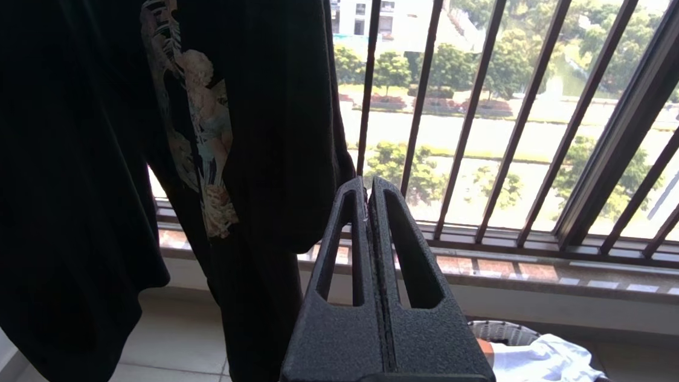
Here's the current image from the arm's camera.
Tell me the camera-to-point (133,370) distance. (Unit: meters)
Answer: 1.25m.
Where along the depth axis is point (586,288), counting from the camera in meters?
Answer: 1.24m.
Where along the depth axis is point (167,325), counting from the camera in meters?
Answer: 1.37m.
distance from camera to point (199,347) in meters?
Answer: 1.32m.
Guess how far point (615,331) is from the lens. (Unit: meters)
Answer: 1.36m.
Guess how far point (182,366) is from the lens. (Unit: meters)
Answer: 1.27m.
